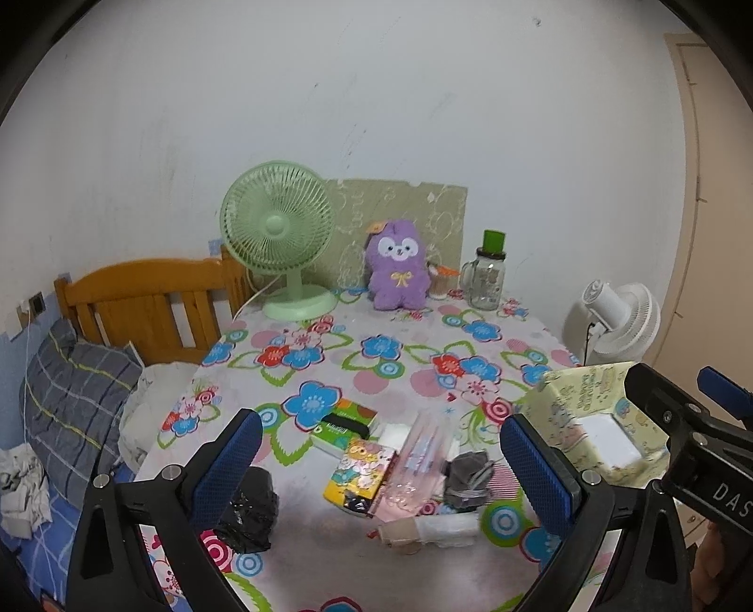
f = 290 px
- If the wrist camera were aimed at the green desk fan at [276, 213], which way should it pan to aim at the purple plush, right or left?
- Right
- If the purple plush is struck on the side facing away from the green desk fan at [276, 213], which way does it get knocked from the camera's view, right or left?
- Left
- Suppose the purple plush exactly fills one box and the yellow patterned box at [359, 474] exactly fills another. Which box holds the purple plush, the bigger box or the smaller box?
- The bigger box
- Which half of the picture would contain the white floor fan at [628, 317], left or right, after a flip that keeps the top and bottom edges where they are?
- Left
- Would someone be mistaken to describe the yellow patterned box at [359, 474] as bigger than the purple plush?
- Yes
